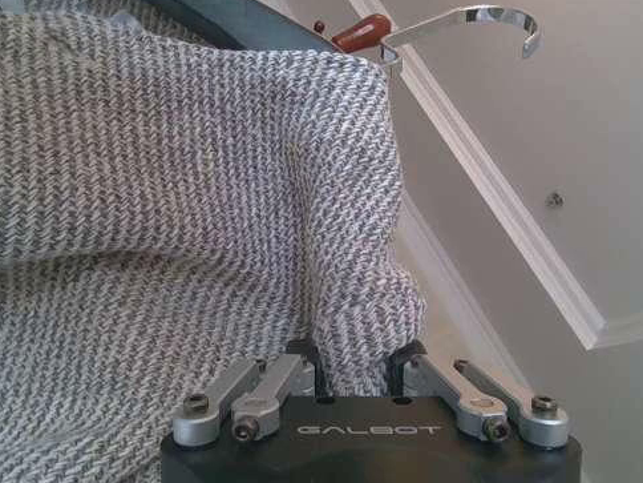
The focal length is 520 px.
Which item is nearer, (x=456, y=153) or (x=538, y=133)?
(x=538, y=133)

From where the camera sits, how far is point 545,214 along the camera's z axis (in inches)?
107.01

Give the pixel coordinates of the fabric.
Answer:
(172,216)

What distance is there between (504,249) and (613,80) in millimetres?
1265

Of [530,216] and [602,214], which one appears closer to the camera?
[602,214]

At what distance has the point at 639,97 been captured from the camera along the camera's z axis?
1.86m

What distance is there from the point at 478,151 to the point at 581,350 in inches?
48.19

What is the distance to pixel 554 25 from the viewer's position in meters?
2.06

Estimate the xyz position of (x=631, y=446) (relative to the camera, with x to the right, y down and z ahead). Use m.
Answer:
(1.664, 1.099, 2.777)

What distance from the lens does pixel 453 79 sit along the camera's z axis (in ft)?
9.45

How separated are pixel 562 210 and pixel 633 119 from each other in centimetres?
70.8

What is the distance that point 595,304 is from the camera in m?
2.69

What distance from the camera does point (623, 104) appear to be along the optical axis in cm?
194.2

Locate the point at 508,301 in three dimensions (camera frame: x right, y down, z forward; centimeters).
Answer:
(117.5, 37.7, 327.4)

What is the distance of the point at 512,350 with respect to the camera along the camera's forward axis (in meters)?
3.58

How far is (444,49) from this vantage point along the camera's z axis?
2.83 m

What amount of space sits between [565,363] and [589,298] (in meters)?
0.50
